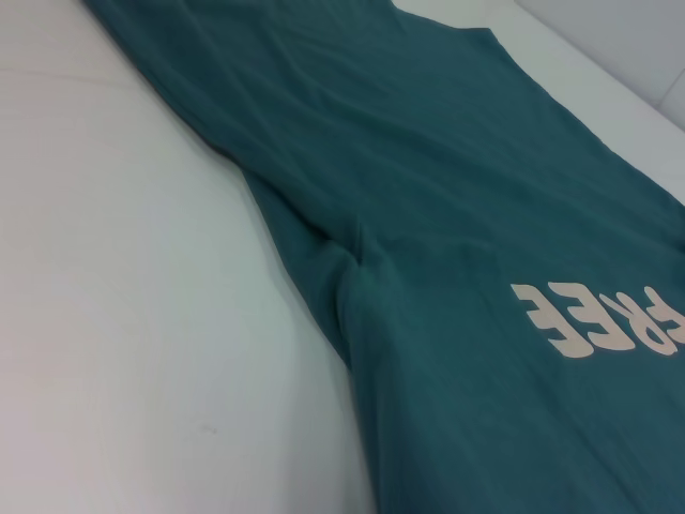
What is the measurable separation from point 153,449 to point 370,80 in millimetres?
400

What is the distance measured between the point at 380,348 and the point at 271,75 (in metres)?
0.267

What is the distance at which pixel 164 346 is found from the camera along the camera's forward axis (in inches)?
9.22

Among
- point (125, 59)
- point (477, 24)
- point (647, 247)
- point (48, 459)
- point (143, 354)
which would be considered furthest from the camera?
point (477, 24)

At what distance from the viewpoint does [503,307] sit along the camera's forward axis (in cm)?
34.3

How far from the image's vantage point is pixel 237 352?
0.806 feet

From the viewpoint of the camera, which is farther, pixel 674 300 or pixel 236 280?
pixel 674 300

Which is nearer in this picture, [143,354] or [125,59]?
[143,354]

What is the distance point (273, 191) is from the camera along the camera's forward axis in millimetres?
336

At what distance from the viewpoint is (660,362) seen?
1.206 feet

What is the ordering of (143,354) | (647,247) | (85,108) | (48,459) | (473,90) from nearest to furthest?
1. (48,459)
2. (143,354)
3. (85,108)
4. (647,247)
5. (473,90)

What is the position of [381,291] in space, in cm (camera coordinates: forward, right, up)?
(29.5, 2.1, -1.4)

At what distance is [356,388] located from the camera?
0.833 ft

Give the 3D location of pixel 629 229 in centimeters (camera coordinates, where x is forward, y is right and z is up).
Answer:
(50.9, 22.7, 2.4)

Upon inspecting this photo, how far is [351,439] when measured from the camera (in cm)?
23.7

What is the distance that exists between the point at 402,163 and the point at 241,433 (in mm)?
260

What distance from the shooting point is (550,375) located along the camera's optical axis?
312mm

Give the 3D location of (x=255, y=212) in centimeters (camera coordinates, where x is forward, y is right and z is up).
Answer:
(32.3, -4.0, 2.4)

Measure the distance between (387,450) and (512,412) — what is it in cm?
7.5

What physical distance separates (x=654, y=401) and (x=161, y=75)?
1.059ft

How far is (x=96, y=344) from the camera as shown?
0.732 ft

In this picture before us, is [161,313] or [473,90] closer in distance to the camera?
[161,313]

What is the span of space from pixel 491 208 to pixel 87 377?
0.299 metres
